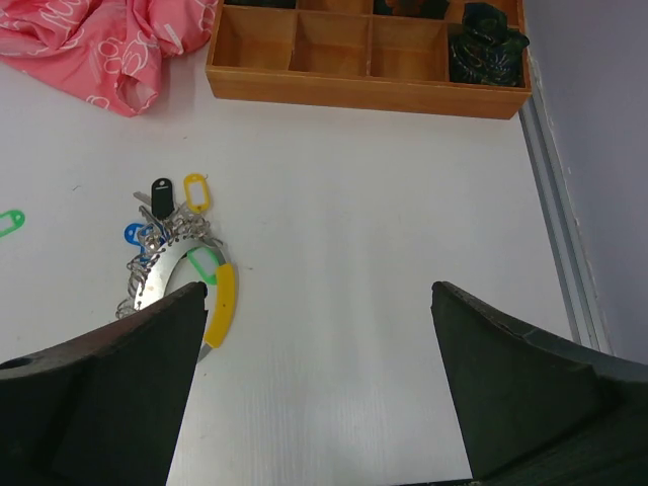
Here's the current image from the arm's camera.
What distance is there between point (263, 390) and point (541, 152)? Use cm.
Somewhere around 39.6 cm.
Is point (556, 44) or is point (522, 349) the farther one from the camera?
Probably point (556, 44).
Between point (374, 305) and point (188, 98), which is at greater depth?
Point (188, 98) is the more distant one.
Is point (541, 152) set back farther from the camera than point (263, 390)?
yes
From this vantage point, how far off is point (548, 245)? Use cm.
Roughly 42.0 cm from the viewpoint.
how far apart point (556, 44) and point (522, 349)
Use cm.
It's about 50.4 cm.
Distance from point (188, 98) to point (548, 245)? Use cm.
It comes to 43.2 cm.
